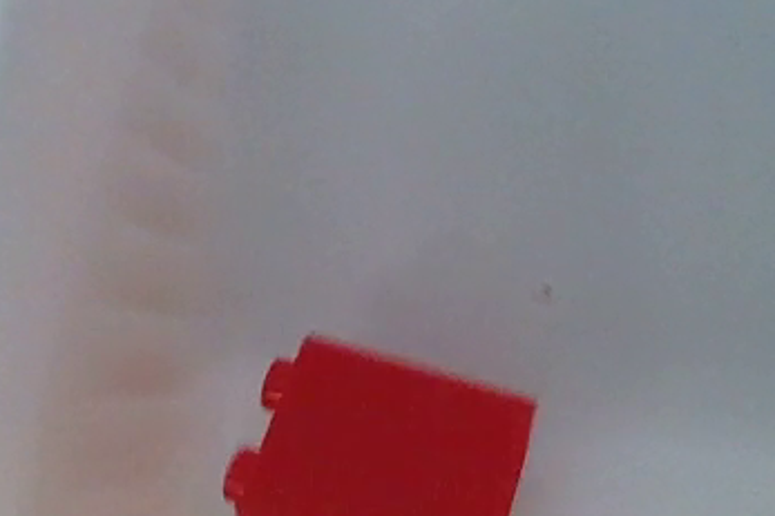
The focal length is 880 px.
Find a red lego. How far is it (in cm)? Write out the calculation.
Position in the image: (380, 472)
Opposite edges: (269, 427), (512, 508)
Size in the image = sqrt((512 - 269)^2 + (508 - 427)^2) = 256 px
Real size ≈ 4.1 cm
Distance from the camera = focal length * real size / size in the image = 880 * 4.1 / 256 = 14.1 cm
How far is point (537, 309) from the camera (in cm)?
16.6
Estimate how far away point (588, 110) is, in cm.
16.9
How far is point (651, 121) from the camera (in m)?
0.167
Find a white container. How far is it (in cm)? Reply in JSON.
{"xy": [704, 79], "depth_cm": 16.6}
